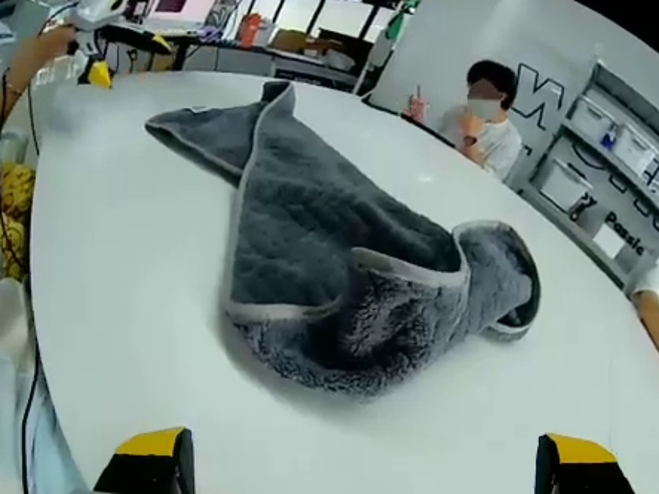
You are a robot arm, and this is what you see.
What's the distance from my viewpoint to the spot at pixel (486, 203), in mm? 634 mm
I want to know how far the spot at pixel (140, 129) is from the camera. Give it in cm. 36.5 cm
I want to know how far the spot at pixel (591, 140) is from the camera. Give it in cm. 147.3 cm
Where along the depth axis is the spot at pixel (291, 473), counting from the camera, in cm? 12.3 cm
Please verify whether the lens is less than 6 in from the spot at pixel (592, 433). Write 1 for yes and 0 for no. 0
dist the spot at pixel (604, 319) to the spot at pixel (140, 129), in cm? 87.7 cm
